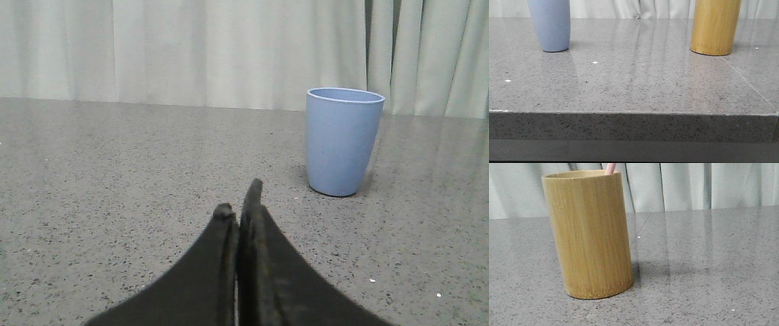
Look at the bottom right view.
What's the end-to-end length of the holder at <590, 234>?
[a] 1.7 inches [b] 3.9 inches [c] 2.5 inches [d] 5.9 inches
d
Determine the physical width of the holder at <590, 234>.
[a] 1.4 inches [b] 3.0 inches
b
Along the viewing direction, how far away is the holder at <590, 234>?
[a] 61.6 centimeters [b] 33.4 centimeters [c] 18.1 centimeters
b
